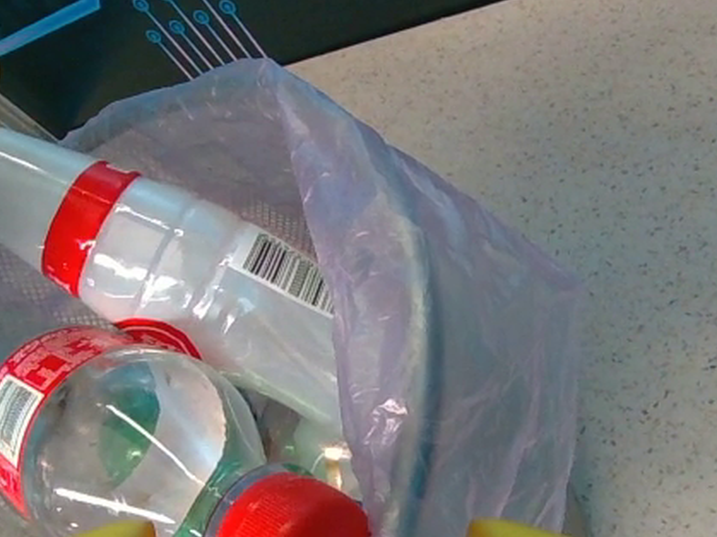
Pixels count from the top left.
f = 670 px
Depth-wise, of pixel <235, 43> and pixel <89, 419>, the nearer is pixel <89, 419>.
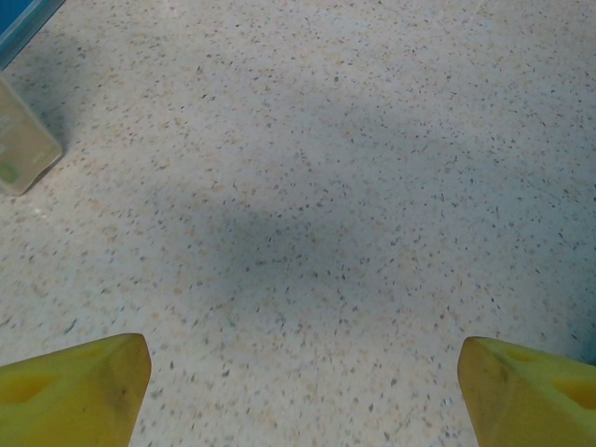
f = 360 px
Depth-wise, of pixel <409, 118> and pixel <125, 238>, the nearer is pixel <125, 238>.
